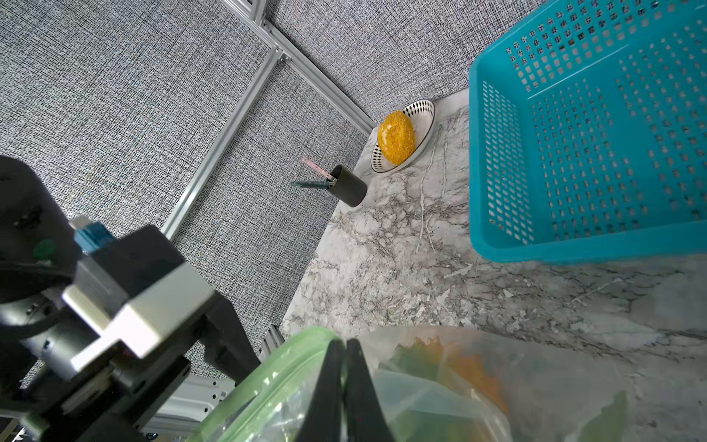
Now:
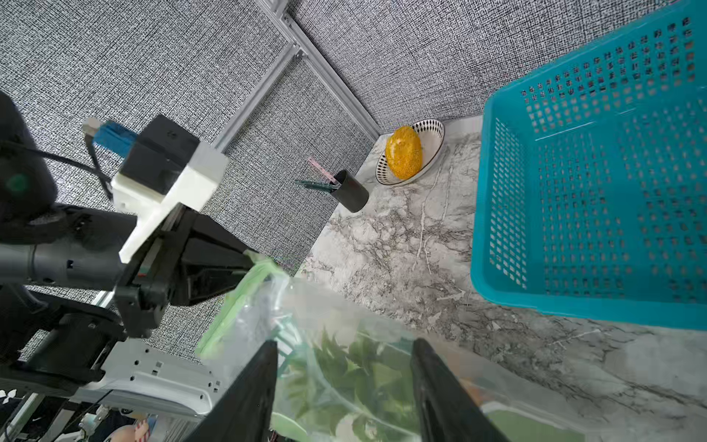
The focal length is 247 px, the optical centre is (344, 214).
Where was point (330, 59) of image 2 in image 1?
[314, 59]
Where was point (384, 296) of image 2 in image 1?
[391, 284]
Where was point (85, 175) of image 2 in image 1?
[85, 201]
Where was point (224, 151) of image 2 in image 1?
[219, 163]
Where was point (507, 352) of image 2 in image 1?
[523, 319]
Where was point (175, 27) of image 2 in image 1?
[159, 47]
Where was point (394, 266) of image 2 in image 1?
[398, 251]
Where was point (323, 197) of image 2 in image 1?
[323, 197]
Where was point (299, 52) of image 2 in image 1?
[283, 56]
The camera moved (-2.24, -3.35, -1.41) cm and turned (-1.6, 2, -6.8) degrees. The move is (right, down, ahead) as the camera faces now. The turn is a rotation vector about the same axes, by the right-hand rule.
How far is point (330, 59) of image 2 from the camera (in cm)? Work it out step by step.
Match in image 1: (314, 59)
Lens distortion: small, but non-square pixels can throw off triangulation
Depth ≈ 80.5 cm
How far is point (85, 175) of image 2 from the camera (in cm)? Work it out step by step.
Match in image 1: (85, 201)
Lens distortion: small
Corrected for the turn = (85, 201) rotated by (1.6, -2, 6.8) degrees = (69, 161)
Disparity in x = 69 - 85 = -16 px
Pixels from centre = 69 - 344 = -275 px
Depth = (focal length × move right - pixels from centre × move ahead) / disparity = (247 × (-2.24) - (-275) × (-1.41)) / (-16) = (-553.28 - 387.75) / (-16) = -941.03 / (-16) = 58.8 cm
